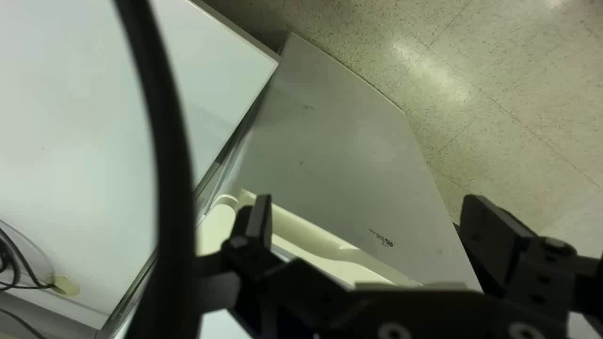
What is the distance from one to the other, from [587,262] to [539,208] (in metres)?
1.53

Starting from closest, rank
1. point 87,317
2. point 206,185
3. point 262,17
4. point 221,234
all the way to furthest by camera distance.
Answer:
point 221,234, point 206,185, point 87,317, point 262,17

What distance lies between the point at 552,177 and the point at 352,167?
3.565 ft

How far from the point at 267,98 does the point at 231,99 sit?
182 millimetres

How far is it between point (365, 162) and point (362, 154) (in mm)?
23

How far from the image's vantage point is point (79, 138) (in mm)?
499

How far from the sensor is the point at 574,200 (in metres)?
1.35

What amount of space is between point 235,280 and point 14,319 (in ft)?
2.90

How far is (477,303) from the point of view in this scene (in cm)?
9.1

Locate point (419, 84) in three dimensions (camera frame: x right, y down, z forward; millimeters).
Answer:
(379, -283, 1126)

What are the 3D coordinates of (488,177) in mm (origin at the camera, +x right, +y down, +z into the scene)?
(701, 26, 1307)

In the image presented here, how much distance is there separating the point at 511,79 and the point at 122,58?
1.12 m

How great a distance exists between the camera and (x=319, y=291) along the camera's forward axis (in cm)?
8.7

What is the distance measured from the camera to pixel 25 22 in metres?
0.41

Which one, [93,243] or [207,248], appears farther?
[93,243]

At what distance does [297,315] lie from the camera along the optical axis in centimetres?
8.7

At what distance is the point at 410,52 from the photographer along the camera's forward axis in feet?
3.51

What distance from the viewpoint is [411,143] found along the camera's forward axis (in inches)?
37.60

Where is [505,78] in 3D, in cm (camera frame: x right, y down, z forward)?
(64.2, -29.3, 109.6)

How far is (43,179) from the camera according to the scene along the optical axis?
0.55m

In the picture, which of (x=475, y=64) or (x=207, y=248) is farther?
(x=475, y=64)

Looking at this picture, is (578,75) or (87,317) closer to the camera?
(87,317)

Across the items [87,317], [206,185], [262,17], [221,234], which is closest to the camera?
[221,234]
